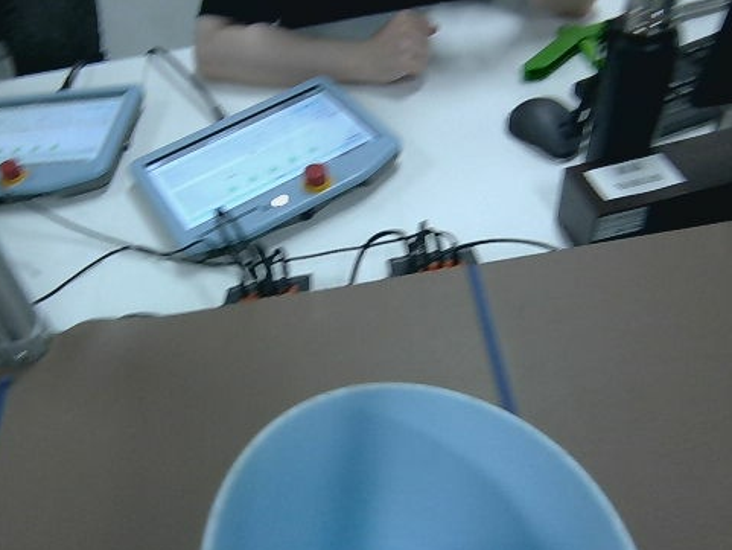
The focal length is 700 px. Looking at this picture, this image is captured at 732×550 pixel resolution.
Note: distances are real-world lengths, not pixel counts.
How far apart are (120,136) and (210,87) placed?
16.2 cm

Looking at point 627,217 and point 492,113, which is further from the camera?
point 492,113

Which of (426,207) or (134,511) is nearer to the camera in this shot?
(134,511)

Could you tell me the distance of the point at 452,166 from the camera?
85.6 cm

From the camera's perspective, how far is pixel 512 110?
0.923 m

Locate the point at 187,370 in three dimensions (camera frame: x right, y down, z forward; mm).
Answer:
(-144, 78, 560)

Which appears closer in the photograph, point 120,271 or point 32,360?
point 32,360

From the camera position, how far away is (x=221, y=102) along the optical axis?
0.997m

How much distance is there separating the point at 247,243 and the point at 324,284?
0.107 m

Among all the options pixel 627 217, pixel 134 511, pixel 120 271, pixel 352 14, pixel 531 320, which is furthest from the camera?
pixel 352 14

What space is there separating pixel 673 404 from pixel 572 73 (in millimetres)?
591

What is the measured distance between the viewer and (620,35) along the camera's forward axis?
2.266 feet

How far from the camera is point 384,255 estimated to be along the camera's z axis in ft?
2.495

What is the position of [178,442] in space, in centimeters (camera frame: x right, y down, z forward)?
(-13.9, 12.5, 51.4)

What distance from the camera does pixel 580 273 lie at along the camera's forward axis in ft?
1.946

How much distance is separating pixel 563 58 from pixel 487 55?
107 millimetres

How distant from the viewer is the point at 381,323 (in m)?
0.576

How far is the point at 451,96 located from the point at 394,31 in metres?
0.124

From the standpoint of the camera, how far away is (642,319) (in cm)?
55.5

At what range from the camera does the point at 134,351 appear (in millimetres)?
580

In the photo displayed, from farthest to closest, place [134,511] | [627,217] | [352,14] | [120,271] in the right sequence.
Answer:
1. [352,14]
2. [120,271]
3. [627,217]
4. [134,511]

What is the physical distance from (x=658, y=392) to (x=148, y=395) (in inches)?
15.03

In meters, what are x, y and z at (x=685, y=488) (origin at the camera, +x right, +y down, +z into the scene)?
(0.205, 0.137, 0.459)
